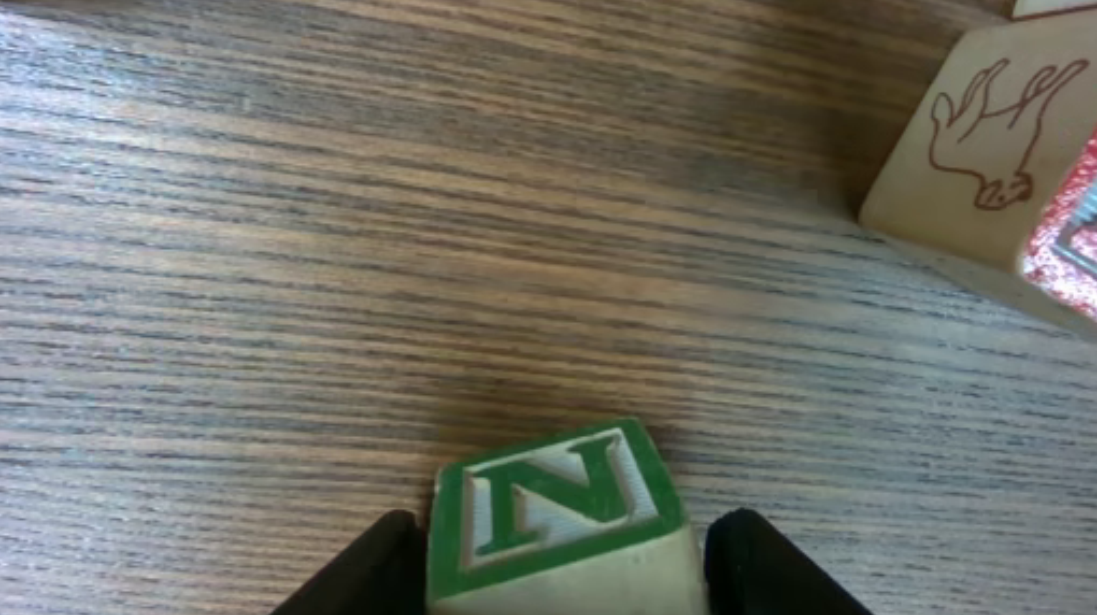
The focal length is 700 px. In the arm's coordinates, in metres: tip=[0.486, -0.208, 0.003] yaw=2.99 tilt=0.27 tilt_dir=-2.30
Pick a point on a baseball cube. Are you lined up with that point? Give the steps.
Baseball cube: pixel (564, 555)
Where the gripper would land: (573, 548)
Offset right in the image: about -0.004 m
Offset up in the image: about 0.012 m
Image right, in the arm's axes = (cos(yaw), sin(yaw)) = (cos(2.99), sin(2.99)) = (-0.989, 0.151)
Image up, in the arm's axes = (-sin(yaw), cos(yaw)) = (-0.151, -0.989)
Move = offset right * image right + offset up * image up = -0.004 * (-0.989, 0.151) + 0.012 * (-0.151, -0.989) = (0.002, -0.012) m
Target = tip + move = (0.486, -0.208) + (0.002, -0.012) = (0.488, -0.220) m
Length of the move = sqrt(0.002^2 + (-0.012)^2) = 0.012 m
Lined up (within 0.02 m)? 0.012 < 0.02, so yes
